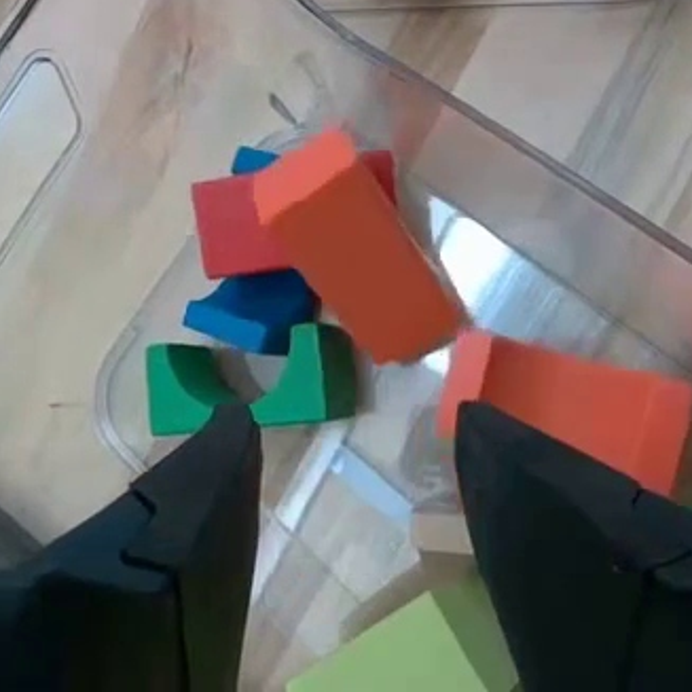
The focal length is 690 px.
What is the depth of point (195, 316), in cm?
21.9
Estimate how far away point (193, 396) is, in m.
0.223
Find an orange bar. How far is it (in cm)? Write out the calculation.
Position in the image: (350, 248)
Edges: (287, 153), (423, 354)
Span in pixels = √((423 - 287)² + (354 - 153)²) = 243 px
Physical span ≈ 7.6 cm
Distance from the camera = focal length × physical span / span in pixels = 690 × 7.6 / 243 = 21.6 cm
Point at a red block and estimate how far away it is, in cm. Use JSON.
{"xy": [235, 225], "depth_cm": 21.0}
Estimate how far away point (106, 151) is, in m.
0.285
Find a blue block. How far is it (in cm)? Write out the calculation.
Position in the image: (244, 312)
Edges: (187, 312), (314, 312)
Span in pixels = 314 - 187 = 127 px
Physical span ≈ 4.1 cm
Distance from the camera = focal length × physical span / span in pixels = 690 × 4.1 / 127 = 22.3 cm
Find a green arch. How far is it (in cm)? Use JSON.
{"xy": [299, 394], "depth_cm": 20.9}
